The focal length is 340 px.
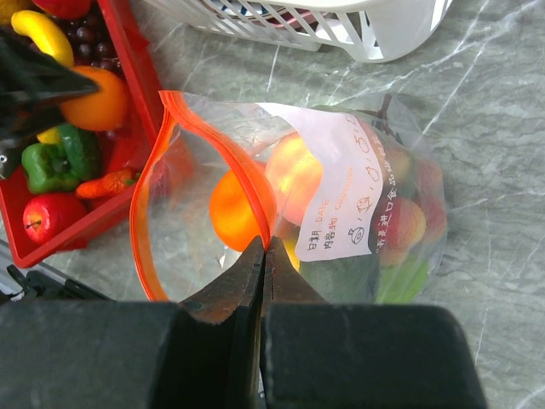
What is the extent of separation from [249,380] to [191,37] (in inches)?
18.71

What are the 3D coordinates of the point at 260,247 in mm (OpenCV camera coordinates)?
(-7, 17, 128)

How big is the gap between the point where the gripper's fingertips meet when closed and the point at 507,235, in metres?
0.266

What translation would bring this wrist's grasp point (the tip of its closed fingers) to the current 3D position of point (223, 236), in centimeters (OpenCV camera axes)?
(-3.4, 0.5, 9.0)

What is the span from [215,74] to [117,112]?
13.2 cm

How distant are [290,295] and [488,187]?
0.302 meters

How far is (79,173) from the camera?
0.474 meters

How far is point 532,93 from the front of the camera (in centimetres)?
30.1

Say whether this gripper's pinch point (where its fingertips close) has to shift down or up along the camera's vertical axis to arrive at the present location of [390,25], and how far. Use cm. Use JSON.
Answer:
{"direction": "up", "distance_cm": 15.8}

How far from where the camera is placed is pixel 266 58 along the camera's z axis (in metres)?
0.406

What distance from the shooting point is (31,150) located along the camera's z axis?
459 mm

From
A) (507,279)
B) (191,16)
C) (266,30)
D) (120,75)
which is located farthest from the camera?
(120,75)

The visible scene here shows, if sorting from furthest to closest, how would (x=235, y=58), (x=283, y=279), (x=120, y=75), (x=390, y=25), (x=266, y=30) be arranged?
(x=120, y=75)
(x=235, y=58)
(x=266, y=30)
(x=390, y=25)
(x=283, y=279)

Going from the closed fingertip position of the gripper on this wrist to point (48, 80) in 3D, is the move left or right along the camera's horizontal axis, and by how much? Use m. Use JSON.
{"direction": "left", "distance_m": 0.232}

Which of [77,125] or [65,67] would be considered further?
[77,125]

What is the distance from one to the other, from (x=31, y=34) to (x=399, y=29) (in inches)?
18.13

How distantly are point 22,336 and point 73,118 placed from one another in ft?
1.394

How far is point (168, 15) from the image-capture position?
0.469 metres

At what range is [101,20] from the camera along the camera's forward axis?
0.461 m

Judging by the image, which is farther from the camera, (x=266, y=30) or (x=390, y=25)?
(x=266, y=30)

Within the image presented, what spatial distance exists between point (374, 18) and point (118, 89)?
1.015 ft

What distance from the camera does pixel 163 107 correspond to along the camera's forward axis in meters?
0.447

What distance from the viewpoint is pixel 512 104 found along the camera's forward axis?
1.006ft

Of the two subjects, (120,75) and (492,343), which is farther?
(120,75)

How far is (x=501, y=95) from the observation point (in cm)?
31.0

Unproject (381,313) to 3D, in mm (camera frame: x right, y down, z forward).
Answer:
(10, 11, 33)

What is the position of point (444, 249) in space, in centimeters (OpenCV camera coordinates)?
(15.6, 4.4, 31.5)
